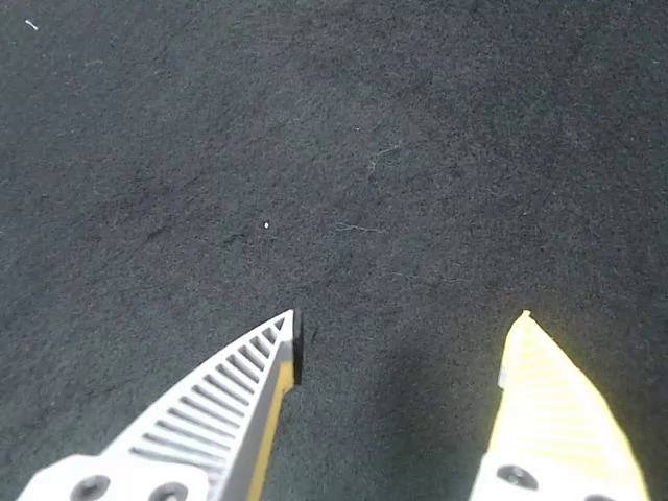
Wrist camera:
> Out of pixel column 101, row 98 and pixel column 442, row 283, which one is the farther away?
Pixel column 101, row 98
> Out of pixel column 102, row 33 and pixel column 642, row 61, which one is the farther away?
Pixel column 102, row 33
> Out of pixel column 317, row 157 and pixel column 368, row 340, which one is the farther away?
Pixel column 317, row 157
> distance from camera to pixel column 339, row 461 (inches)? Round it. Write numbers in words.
Six inches
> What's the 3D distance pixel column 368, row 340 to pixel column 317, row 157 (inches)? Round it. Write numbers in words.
Three inches
